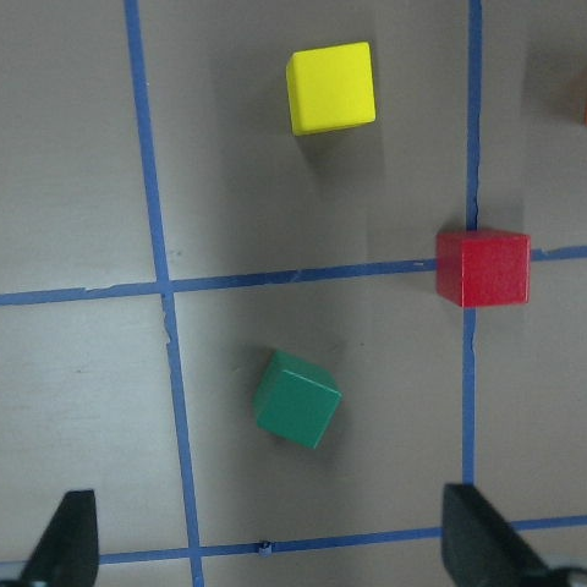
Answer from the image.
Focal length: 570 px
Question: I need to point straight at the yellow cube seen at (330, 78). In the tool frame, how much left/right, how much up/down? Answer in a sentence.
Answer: Shift 5.7 centimeters right and 17.3 centimeters up.

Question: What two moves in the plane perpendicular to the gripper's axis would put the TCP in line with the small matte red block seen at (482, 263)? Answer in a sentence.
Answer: Go 16.8 centimeters right and 5.3 centimeters up.

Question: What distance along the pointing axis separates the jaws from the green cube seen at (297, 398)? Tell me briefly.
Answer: 25.0 centimeters or so.

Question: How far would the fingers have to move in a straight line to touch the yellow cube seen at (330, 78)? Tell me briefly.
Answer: Roughly 29.2 centimeters.

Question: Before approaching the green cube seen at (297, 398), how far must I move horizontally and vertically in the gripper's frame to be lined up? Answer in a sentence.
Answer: The gripper should go 4.2 centimeters right and 4.6 centimeters down.

